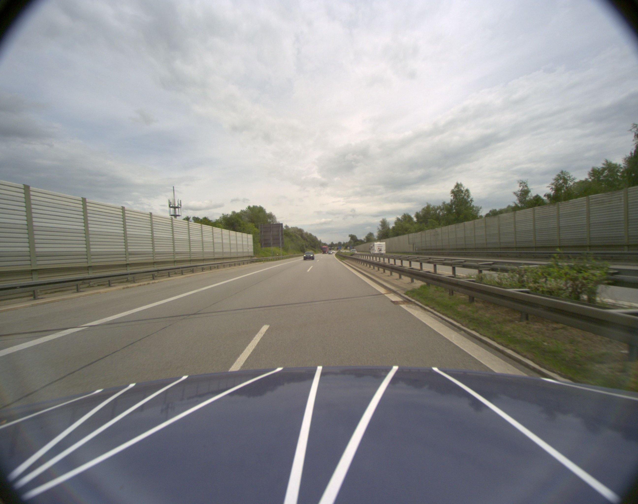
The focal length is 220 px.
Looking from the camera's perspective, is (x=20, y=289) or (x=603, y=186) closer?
(x=20, y=289)

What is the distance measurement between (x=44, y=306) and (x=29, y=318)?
157cm

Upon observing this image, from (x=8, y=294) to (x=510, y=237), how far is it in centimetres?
3291

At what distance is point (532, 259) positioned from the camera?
20.0 metres

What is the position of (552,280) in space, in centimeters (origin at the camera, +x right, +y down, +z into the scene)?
(432, 48, 416)

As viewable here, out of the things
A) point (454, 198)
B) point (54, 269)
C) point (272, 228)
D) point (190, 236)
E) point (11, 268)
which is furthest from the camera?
point (272, 228)

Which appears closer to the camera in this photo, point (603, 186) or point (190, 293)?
point (190, 293)

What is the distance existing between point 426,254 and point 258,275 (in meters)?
36.1

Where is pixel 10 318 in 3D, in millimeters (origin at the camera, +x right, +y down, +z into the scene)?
(-8672, 1785, 6273)

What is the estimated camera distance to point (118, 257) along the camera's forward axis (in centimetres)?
1207

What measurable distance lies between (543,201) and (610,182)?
736 inches

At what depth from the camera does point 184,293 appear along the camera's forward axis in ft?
30.5

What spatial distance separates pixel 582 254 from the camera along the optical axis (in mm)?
15016

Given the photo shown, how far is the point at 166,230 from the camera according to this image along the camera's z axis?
51.7ft

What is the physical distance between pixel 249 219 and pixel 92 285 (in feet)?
217

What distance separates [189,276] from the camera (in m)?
15.2

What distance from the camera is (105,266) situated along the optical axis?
1117 centimetres

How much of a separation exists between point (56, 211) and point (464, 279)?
1716 cm

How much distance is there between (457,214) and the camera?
45262 millimetres

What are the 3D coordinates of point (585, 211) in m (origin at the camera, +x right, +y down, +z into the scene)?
(18.86, -3.04, 15.92)

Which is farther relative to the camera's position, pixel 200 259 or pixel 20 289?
pixel 200 259

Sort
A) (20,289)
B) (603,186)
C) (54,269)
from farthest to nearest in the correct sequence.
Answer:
(603,186) → (54,269) → (20,289)

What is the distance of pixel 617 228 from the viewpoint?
14257 millimetres
